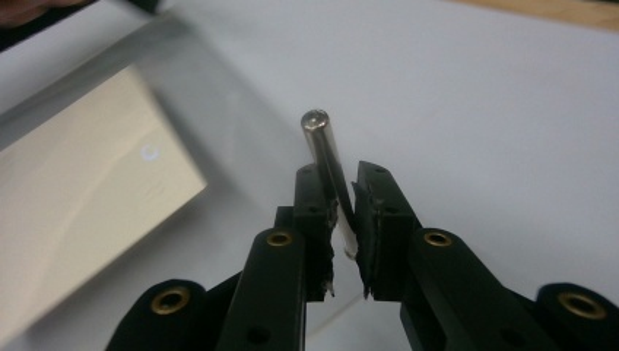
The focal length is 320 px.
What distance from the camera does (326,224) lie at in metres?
0.077

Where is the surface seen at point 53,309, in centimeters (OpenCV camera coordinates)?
(-14.4, 7.5, 17.7)

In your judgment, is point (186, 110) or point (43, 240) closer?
point (43, 240)

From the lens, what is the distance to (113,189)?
22.3cm

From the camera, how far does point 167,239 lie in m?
0.189

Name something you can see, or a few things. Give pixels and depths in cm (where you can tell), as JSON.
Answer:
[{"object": "card", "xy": [72, 220], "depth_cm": 21.3}, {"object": "tilted metal pin", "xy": [318, 132]}]

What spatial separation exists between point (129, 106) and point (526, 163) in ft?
0.995

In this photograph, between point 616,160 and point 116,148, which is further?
point 116,148

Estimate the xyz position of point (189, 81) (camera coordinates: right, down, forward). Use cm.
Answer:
(-10.7, -8.4, 28.3)

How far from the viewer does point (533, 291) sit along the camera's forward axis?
136mm

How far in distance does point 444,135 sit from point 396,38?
4.36 inches

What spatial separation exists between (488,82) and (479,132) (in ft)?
0.151

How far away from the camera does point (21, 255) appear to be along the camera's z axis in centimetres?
20.4

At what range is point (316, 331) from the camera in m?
0.144

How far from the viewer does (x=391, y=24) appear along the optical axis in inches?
10.73

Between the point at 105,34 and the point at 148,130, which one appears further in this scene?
the point at 105,34

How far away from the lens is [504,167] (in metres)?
0.173

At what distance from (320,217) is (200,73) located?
0.836 feet
